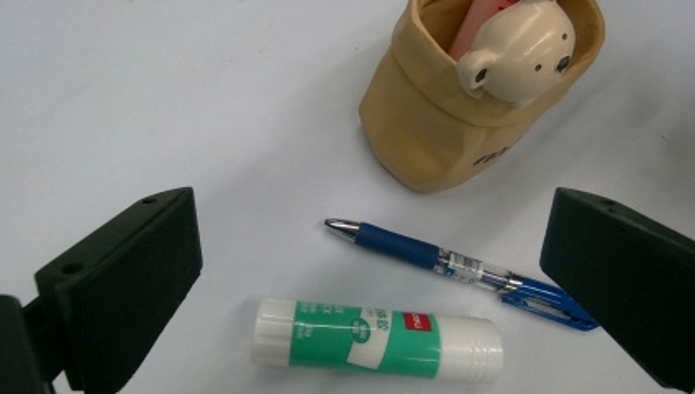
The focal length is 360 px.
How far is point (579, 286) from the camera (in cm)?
8.4
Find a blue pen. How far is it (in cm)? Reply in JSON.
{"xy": [541, 299], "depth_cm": 16.4}
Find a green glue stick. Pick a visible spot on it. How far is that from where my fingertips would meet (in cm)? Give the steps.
Where the fingertips would meet: at (379, 203), depth ≈ 11.2 cm
Green glue stick: at (312, 334), depth ≈ 13.2 cm
Ahead = object depth - fingertip depth = 13.2 - 11.2 = 2.0 cm
Right of the fingertips ≈ -2.3 cm
Down from the fingertips ≈ 4.9 cm
Distance = √(ahead² + right² + down²) = √(2.0² + (-2.3)² + 4.9²) = 5.8 cm
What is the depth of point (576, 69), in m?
0.125
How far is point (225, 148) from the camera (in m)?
0.181
